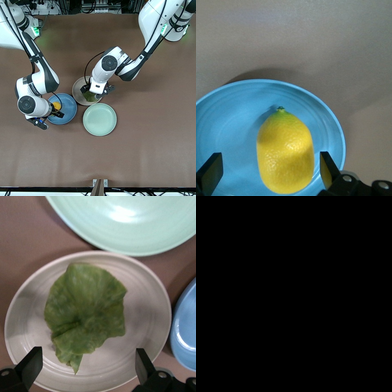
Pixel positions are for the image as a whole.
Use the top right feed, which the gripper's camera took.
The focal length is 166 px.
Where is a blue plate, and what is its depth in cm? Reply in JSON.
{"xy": [209, 128], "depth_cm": 20.3}
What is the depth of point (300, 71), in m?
0.197
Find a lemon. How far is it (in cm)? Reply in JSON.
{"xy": [285, 151], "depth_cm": 15.6}
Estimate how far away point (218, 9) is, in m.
0.172
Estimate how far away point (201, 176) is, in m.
0.113
